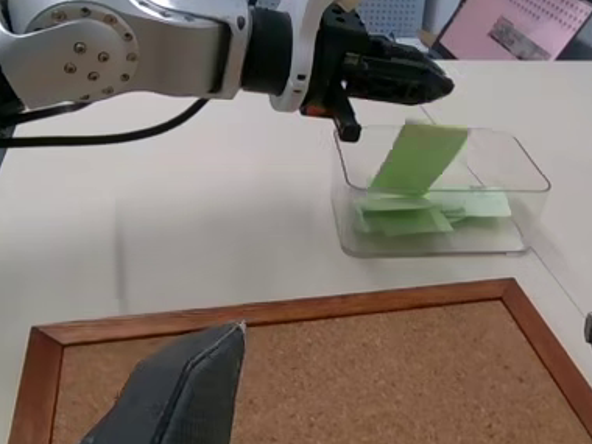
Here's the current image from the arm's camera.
> In this picture, how far from the camera is the pale green note seen at 418,158, in inches?
16.5 in.
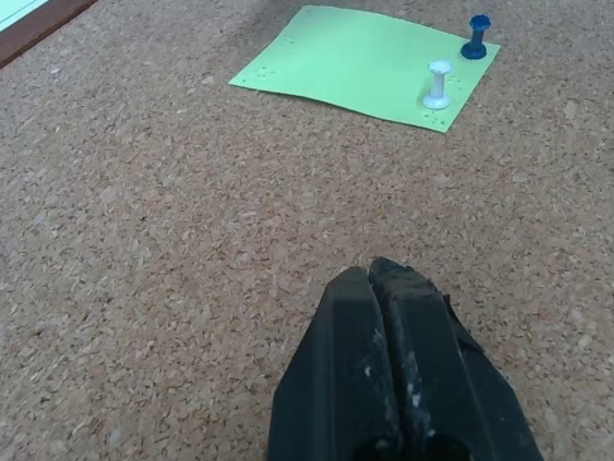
> In this picture, how far from the camera is the blue pushpin seen at 476,35, in inches?
6.1 in.
